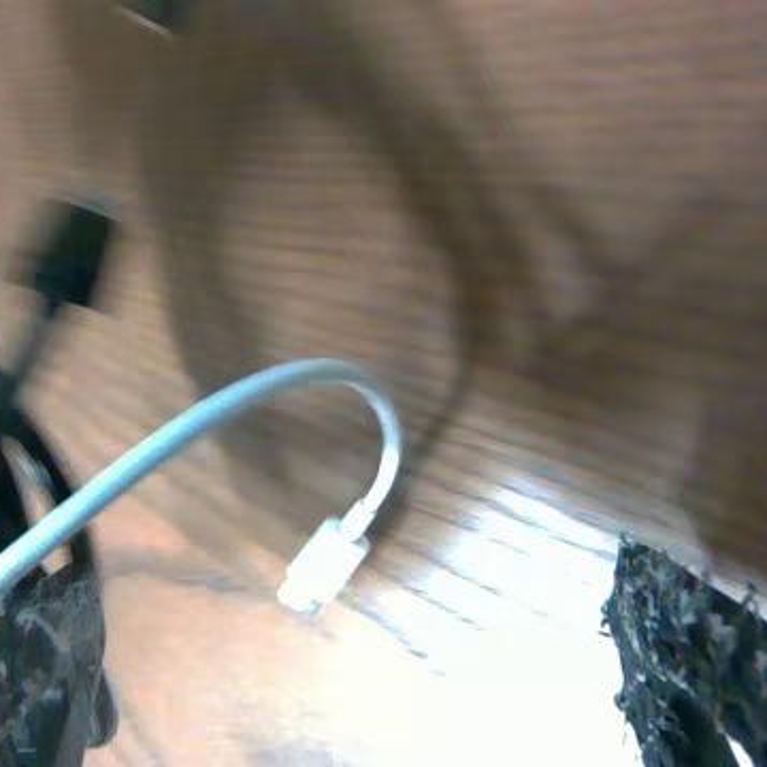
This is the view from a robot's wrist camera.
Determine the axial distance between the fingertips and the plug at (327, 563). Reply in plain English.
The forward distance from the fingertips along the gripper's pointing direction to the plug at (327, 563) is 5.3 centimeters.

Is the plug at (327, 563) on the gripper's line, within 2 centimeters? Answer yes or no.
No.

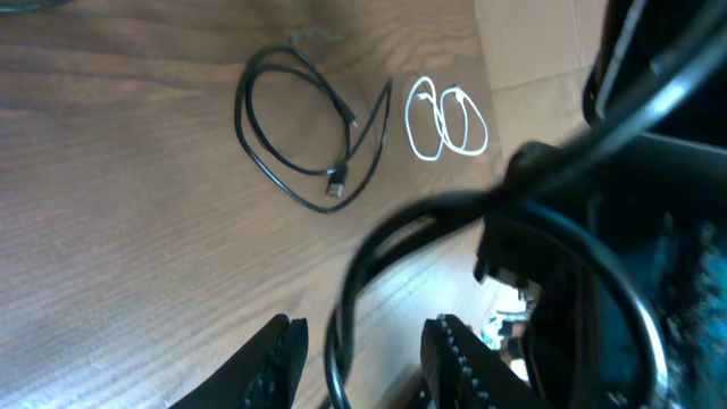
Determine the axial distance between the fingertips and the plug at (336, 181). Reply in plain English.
The forward distance from the fingertips along the gripper's pointing direction to the plug at (336, 181) is 27.3 centimeters.

